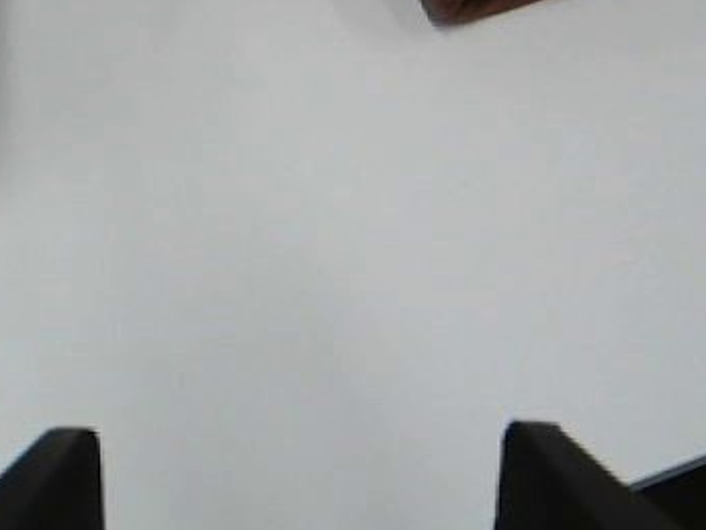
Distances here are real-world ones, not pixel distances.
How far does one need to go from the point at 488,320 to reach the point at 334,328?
0.224 feet

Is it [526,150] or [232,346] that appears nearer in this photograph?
[232,346]

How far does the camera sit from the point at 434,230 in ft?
1.559

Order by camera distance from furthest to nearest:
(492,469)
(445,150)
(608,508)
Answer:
(445,150) → (492,469) → (608,508)

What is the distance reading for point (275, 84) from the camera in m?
0.515

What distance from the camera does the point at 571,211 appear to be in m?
0.483

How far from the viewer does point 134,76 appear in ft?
1.688

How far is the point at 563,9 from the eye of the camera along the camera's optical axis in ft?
1.797

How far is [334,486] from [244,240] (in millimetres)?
123

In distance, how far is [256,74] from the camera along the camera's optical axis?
51.8 centimetres

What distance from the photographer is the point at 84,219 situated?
47.1cm

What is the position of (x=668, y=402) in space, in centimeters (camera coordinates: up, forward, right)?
(-5.7, 43.7, 13.2)

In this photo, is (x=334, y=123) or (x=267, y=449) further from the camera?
(x=334, y=123)

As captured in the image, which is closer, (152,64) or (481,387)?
(481,387)

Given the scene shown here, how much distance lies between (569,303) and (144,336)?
19.0 cm

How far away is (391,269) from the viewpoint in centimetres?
46.4

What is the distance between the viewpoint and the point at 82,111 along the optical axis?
0.502 meters

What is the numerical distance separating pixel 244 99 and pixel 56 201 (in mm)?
108

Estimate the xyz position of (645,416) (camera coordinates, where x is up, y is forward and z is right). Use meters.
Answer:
(-0.063, 0.434, 0.122)

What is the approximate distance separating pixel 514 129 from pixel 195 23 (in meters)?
0.178

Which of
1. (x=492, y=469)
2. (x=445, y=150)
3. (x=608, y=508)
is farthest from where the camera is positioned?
(x=445, y=150)

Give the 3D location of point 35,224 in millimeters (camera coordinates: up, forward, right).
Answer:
(19, 469, -149)

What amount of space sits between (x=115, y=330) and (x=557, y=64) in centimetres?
26.3
